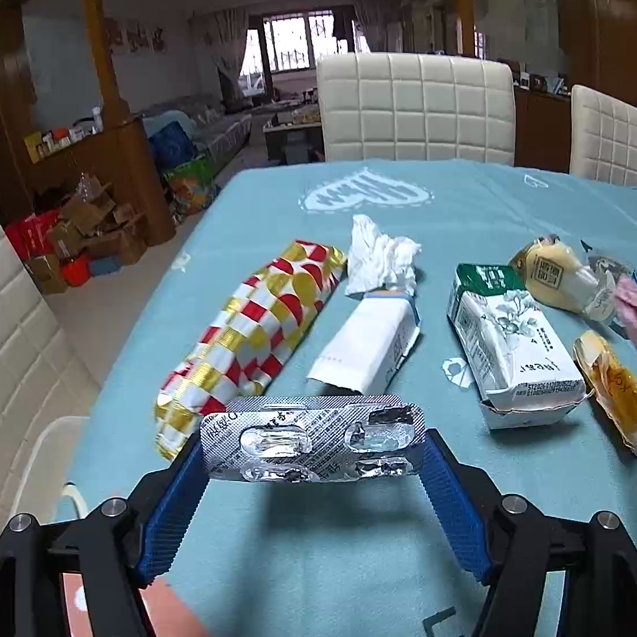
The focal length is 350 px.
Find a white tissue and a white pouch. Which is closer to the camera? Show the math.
White tissue: pixel (379, 253), depth ~ 25.5 cm
White pouch: pixel (368, 342), depth ~ 18.9 cm
Depths: 18.9 < 25.5
Closer to the camera: white pouch
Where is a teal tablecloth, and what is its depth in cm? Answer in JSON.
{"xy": [331, 573], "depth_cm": 13.1}
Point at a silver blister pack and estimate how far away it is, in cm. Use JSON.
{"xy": [314, 439], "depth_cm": 10.9}
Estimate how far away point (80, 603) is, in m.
0.114
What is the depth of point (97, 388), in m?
0.600
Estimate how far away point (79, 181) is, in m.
1.707
